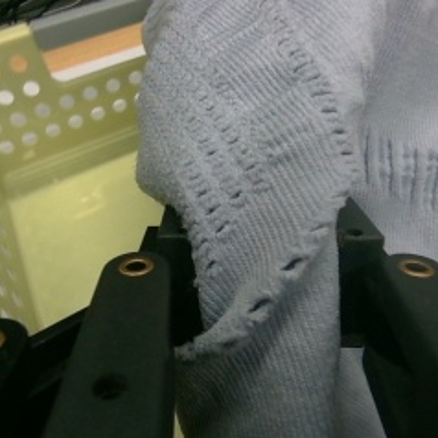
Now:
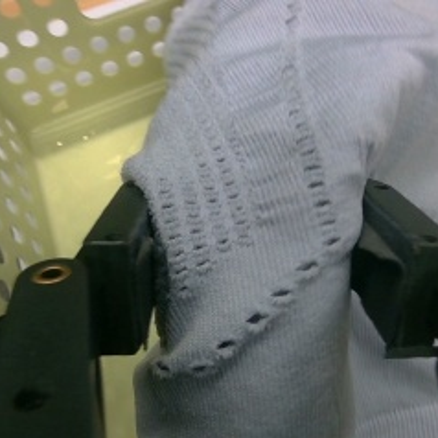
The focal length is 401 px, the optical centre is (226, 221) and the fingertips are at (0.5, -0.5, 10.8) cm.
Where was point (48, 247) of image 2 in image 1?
[20, 274]
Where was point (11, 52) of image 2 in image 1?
out of view
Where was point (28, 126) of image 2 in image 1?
[1, 171]
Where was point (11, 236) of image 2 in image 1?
out of view
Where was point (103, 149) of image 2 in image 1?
[69, 191]
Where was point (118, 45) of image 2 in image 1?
[83, 102]
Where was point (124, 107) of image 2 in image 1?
[88, 154]
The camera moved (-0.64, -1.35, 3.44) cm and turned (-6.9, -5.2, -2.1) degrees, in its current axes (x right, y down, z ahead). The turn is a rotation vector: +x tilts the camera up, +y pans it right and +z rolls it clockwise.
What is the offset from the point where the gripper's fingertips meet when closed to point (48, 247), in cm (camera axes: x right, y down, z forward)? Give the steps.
In image 1: (20, 274)
Lens distortion: small
Without the rotation = (20, 274) rotated by (6.9, 5.2, 2.1) degrees = (65, 218)
Shift in y = 218 - 247 = -29 px
Pixels from centre = 218 - 221 = -3 px
Depth = (focal length × move down - pixels from centre × move ahead) / shift = (401 × (-1.35) - (-3) × 3.44) / (-29) = (-541.35 - (-10.32)) / (-29) = -531.03 / (-29) = 18.3 cm
Right of the camera = (x - centre x) × depth / focal length = (48 - 226) × 18.3 / 401 = -8.1 cm
Down from the camera = (y - centre y) × depth / focal length = (247 - 221) × 18.3 / 401 = 1.2 cm
Offset = (right, down, depth) - fingertips = (-8.1, 1.2, 18.3) - (0.5, -0.5, 10.8) = (-8.6, 1.7, 7.5) cm
Between the fingers? no
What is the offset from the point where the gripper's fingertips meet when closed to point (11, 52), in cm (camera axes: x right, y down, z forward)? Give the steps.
In image 1: out of view, so can't triangulate
Depth by eye ≈ 19.2 cm
Right of the camera ≈ -10.4 cm
Down from the camera ≈ -8.2 cm
Offset = (right, down, depth) - fingertips = (-10.4, -8.2, 19.2) - (0.5, -0.5, 10.8) = (-10.9, -7.7, 8.4) cm
Between the fingers? no
